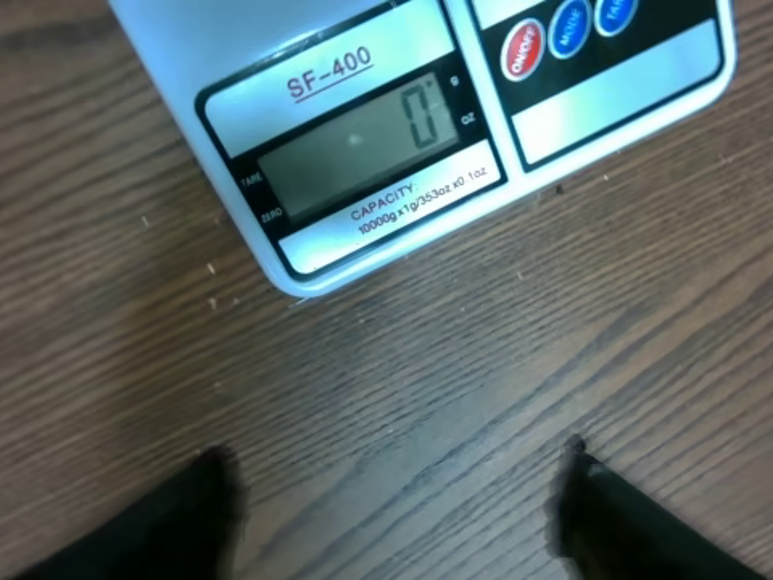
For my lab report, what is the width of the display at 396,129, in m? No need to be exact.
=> About 0.02 meters.
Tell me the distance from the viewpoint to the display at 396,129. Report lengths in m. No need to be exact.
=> Estimated at 0.14 meters.
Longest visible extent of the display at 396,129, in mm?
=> Around 52 millimeters, longest side.
